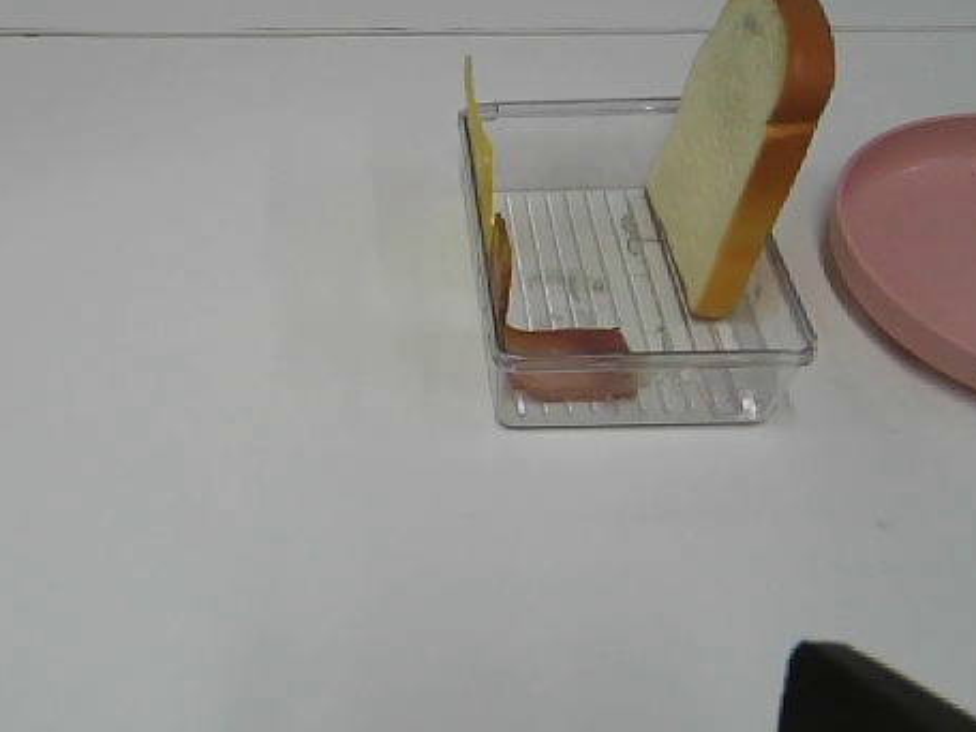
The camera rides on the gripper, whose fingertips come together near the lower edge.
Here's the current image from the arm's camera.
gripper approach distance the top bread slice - 37.1 cm
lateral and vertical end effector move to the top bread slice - 17.9 cm to the right / 5.9 cm up
